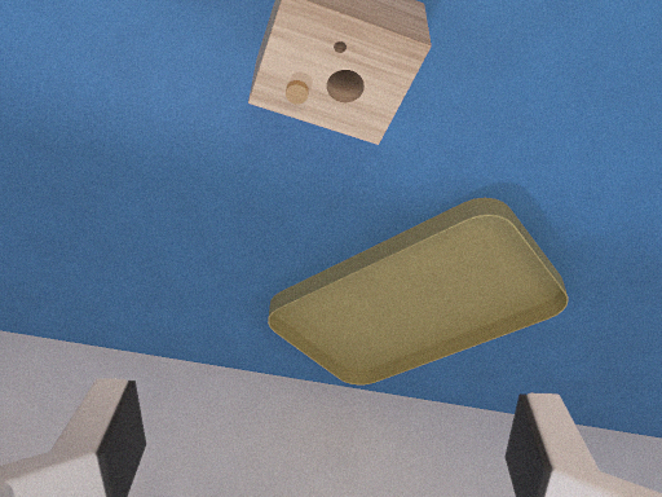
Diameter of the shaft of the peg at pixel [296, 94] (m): 0.016
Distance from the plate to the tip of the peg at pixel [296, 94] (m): 0.006
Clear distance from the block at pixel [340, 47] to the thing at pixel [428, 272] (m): 0.150
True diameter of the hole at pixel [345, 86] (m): 0.027
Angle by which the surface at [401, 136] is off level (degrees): 0
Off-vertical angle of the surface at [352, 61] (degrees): 90
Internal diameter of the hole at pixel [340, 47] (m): 0.009
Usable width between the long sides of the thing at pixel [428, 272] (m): 0.192
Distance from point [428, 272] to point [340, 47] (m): 0.322
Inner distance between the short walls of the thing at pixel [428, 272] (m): 0.303
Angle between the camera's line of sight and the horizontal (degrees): 43
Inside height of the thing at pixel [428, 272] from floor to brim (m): 0.022
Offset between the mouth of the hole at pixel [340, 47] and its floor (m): 0.014
